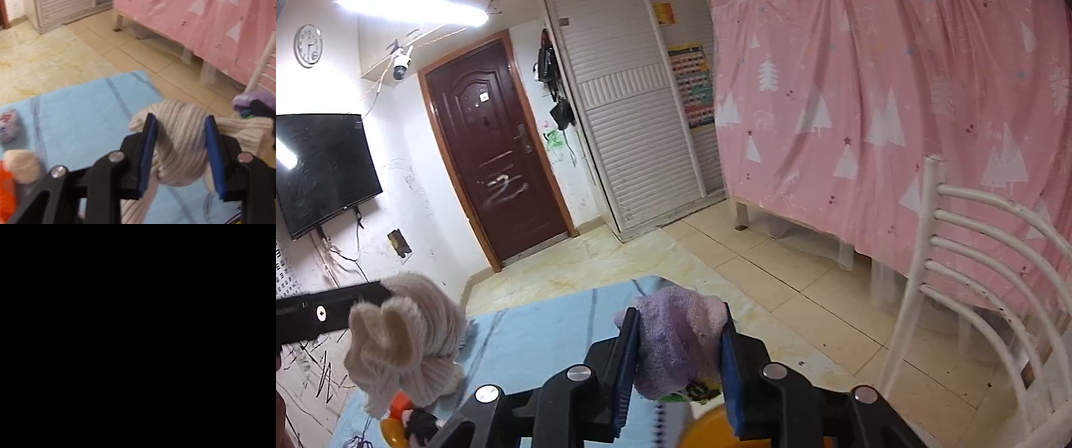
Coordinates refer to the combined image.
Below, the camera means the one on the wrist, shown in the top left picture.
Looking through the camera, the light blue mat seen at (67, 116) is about 33.9 centimeters away.
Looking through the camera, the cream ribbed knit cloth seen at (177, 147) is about 10.9 centimeters away.
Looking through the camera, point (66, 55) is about 166.1 centimeters away.
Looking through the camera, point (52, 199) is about 6.3 centimeters away.
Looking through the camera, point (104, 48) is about 174.6 centimeters away.
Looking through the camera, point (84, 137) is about 31.6 centimeters away.
